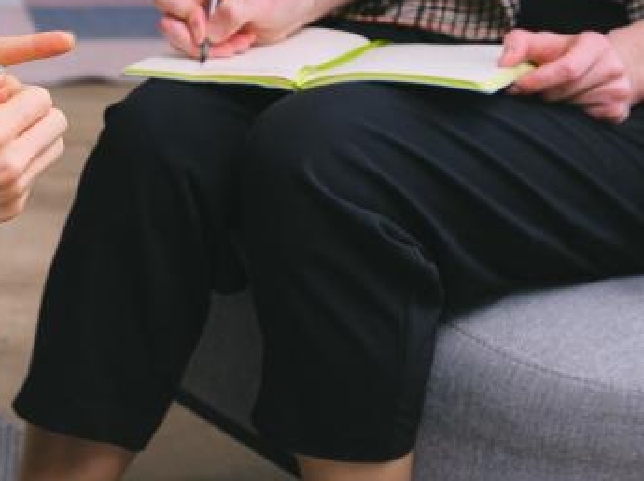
**Question:** How long is the open notebook? Roughly is fine.
**Answer:** 0.3 metres

